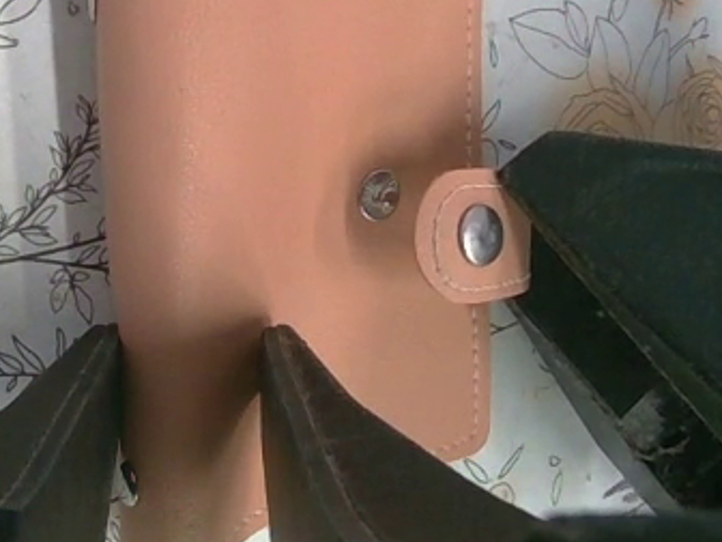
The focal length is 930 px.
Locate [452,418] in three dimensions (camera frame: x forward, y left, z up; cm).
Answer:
(17.9, -1.6, -2.7)

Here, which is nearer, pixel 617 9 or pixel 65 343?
pixel 65 343

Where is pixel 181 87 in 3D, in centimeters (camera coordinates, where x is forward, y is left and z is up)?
(12.8, 2.6, 2.6)

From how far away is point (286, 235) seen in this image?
0.15 meters

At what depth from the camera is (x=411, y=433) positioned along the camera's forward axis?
17.4 centimetres

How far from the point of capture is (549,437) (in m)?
0.22

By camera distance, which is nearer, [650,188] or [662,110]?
[650,188]

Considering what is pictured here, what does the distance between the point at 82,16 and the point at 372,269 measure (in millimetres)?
64

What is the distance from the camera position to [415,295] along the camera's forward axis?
6.64 inches

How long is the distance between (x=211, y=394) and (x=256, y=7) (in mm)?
59

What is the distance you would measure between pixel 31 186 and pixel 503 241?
3.15 inches

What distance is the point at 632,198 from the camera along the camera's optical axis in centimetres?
15.6

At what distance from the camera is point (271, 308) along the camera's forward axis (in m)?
0.15

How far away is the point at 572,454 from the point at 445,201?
0.323 feet

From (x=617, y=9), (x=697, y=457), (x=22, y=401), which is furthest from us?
(x=617, y=9)

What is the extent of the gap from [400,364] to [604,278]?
0.125 feet

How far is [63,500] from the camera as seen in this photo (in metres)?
0.09

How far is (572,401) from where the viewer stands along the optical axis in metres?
0.21

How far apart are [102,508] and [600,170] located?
0.09 meters

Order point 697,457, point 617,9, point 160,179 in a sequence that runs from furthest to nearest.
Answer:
point 617,9, point 697,457, point 160,179

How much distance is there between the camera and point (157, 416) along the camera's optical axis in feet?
0.46

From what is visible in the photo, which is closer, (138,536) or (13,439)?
(13,439)

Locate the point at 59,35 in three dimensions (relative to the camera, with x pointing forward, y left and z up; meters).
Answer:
(0.137, 0.047, 0.037)
